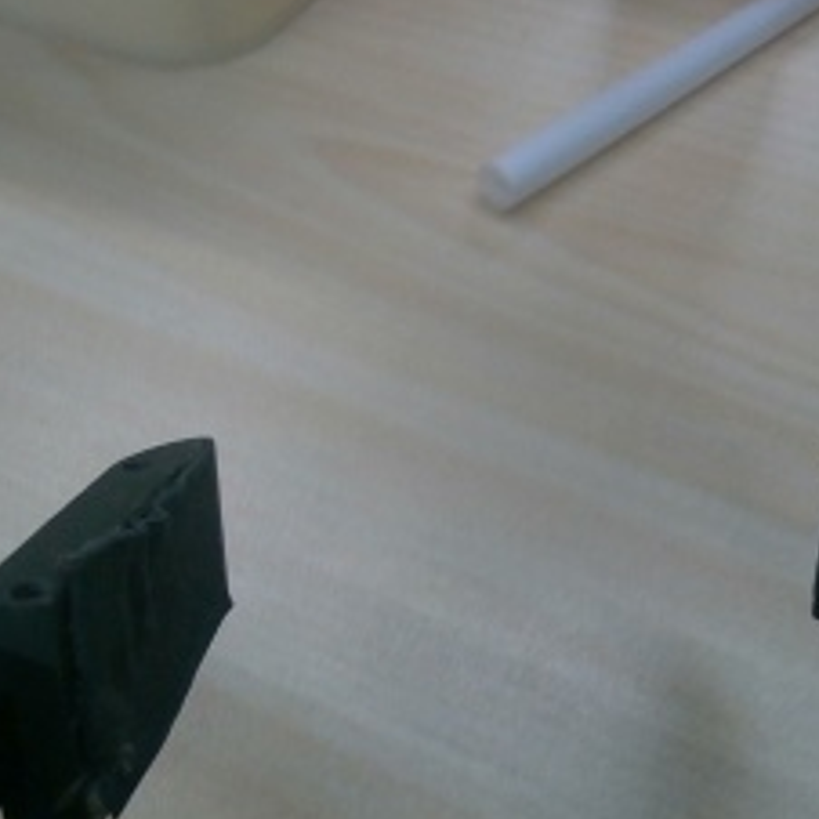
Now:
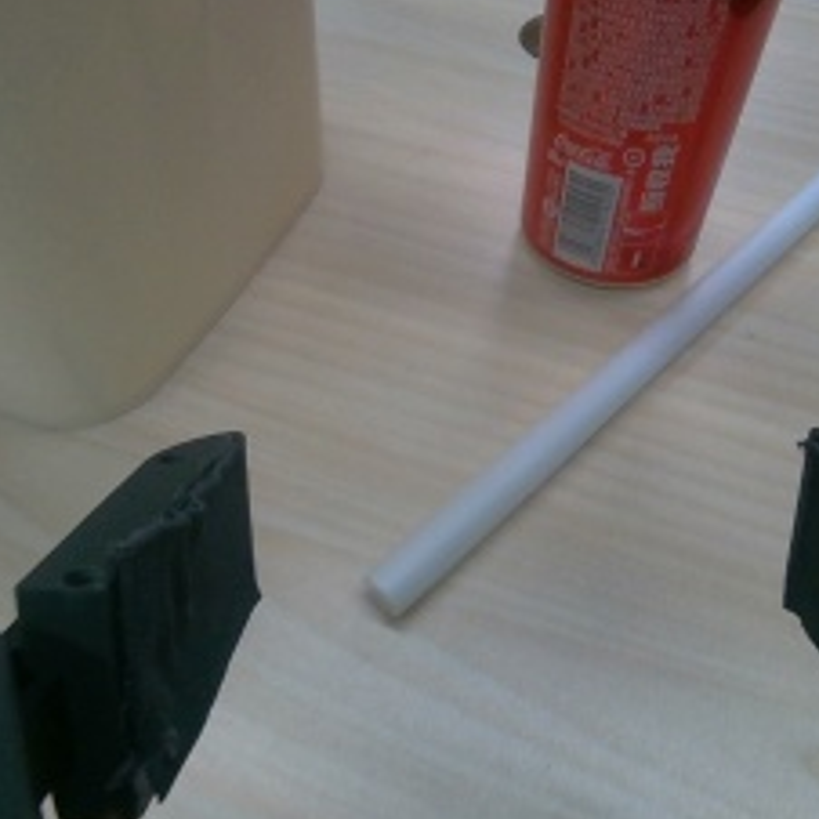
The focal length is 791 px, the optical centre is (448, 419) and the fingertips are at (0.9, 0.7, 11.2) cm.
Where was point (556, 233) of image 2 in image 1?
out of view
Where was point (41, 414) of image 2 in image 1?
[155, 50]
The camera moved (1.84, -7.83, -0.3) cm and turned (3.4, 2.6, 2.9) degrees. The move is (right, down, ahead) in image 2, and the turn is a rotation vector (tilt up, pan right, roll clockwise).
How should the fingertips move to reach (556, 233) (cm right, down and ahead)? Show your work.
Same point in image 1: out of view, so can't triangulate
Depth ~ 23.2 cm
Right of the camera = (x - centre x) * depth / focal length = (556 - 448) * 23.2 / 791 = 3.2 cm
Down from the camera = (y - centre y) * depth / focal length = (233 - 419) * 23.2 / 791 = -5.5 cm
From the fingertips = (right, down, depth) - fingertips = (3.2, -5.5, 23.2) - (0.9, 0.7, 11.2) = (2.3, -6.2, 12.0) cm
If I closed now, would that point be between the fingertips? no
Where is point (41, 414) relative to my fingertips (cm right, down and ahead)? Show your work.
Same point in image 1: (155, 50)
Lens distortion: small
Without the rotation = (155, 50) rotated by (-3.4, -2.6, -2.9) degrees = (104, 115)
Shift in y = 115 - 414 = -299 px
Pixels from centre = 115 - 419 = -304 px
Depth = (focal length * move down - pixels from centre * move ahead) / shift = (791 * (-7.83) - (-304) * (-0.3)) / (-299) = (-6193.53 - 91.2) / (-299) = -6284.73 / (-299) = 21.0 cm
Right of the camera = (x - centre x) * depth / focal length = (41 - 448) * 21.0 / 791 = -10.8 cm
Down from the camera = (y - centre y) * depth / focal length = (414 - 419) * 21.0 / 791 = -0.1 cm
From the fingertips = (right, down, depth) - fingertips = (-10.8, -0.1, 21.0) - (0.9, 0.7, 11.2) = (-11.7, -0.8, 9.8) cm
If I closed now, would that point be between the fingertips? no
